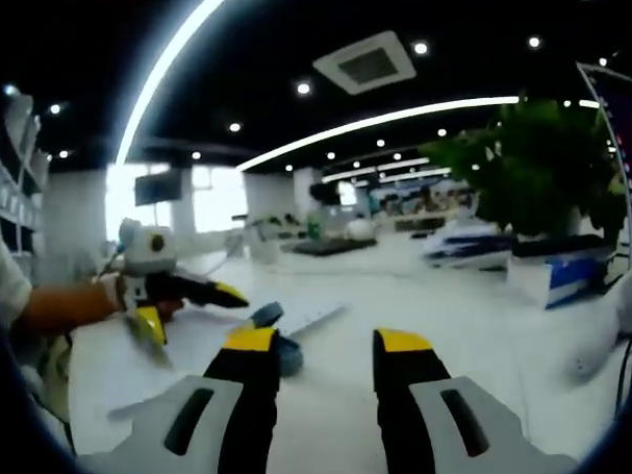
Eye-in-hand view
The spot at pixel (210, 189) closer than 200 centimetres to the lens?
Nope
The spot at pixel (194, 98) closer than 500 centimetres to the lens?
Yep
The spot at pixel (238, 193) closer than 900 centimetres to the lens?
Yep
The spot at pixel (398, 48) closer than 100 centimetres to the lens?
Nope
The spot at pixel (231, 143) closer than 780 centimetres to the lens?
Yep
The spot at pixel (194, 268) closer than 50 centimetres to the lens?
Nope
